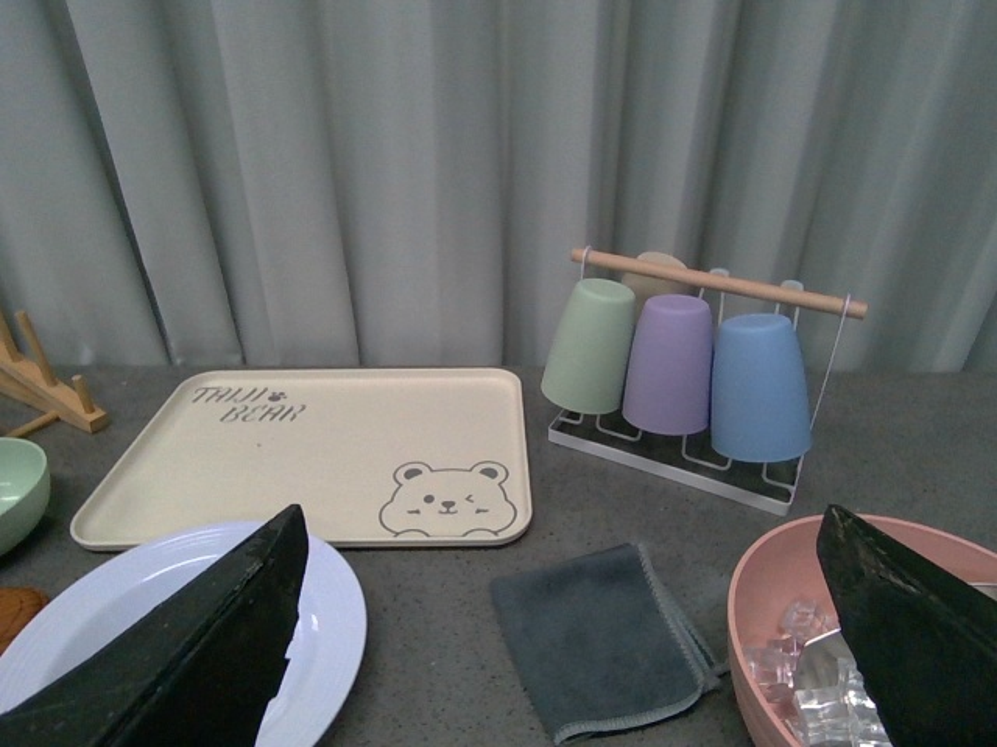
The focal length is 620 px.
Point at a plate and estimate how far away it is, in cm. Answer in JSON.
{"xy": [335, 624], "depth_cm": 40.4}
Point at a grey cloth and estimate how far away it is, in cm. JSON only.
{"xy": [600, 638], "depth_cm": 41.6}
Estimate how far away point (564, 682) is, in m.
0.391
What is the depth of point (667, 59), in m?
0.620
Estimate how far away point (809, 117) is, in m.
0.621
